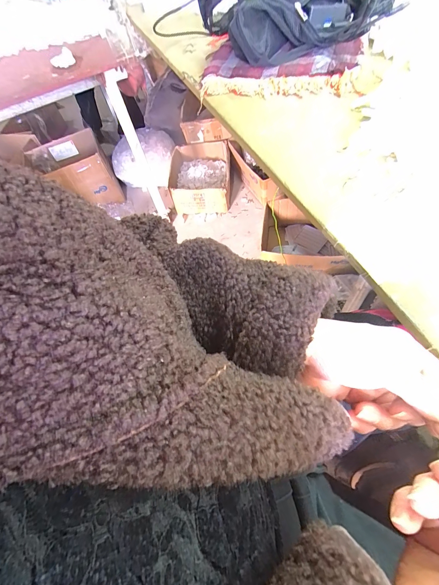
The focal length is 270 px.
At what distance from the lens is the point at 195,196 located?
1.33 metres

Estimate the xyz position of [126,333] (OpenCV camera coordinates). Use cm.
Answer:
(-3.8, 1.7, 11.3)

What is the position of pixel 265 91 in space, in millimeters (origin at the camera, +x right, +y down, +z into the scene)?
(83, -365, 497)

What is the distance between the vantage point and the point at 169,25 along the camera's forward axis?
2.101 feet

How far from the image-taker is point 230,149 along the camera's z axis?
1.40m

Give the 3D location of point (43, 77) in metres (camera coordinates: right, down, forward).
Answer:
(-0.517, -0.633, 0.807)

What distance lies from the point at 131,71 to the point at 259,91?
57.0 centimetres

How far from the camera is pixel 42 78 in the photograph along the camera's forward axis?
81.3cm

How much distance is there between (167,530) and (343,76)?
0.62 metres

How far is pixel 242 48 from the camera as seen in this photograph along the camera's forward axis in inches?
19.41

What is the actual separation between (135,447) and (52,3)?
1.51 m

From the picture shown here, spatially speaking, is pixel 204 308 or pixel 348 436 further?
pixel 204 308

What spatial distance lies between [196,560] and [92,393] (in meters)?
0.09

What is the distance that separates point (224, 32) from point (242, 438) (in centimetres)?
81.4

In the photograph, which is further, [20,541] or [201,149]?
[201,149]

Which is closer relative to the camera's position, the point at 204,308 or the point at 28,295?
the point at 28,295

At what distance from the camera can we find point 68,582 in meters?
0.09

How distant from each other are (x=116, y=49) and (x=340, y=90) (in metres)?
0.83

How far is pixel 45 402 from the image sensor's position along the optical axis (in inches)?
3.46

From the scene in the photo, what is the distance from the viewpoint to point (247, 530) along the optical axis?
0.14 meters

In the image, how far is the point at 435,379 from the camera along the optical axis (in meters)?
0.19

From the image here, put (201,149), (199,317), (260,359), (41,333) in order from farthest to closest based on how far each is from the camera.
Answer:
1. (201,149)
2. (199,317)
3. (260,359)
4. (41,333)

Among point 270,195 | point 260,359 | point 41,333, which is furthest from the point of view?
point 270,195
